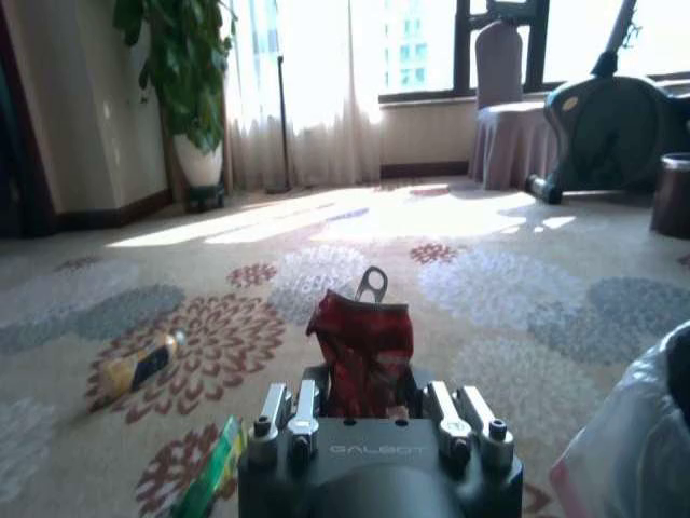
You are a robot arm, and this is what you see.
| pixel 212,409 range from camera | 84.2 centimeters |
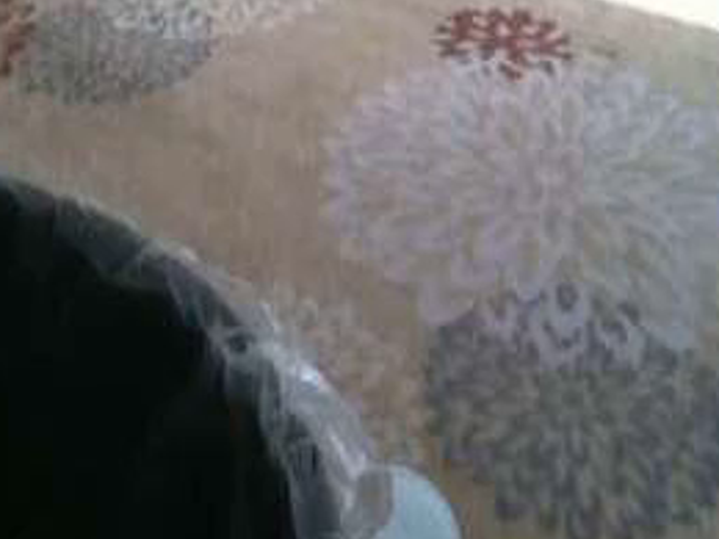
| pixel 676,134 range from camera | 122.5 centimeters |
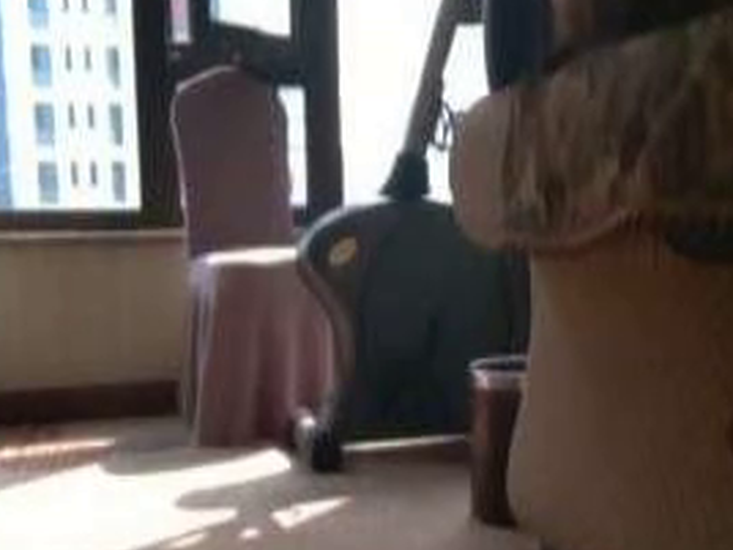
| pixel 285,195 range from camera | 320.6 centimeters |
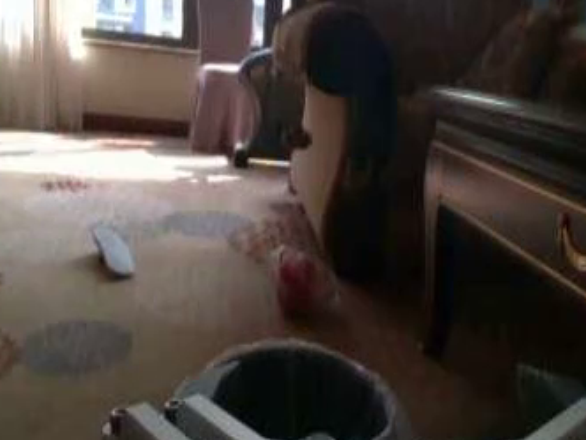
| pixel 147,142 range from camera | 399.6 centimeters |
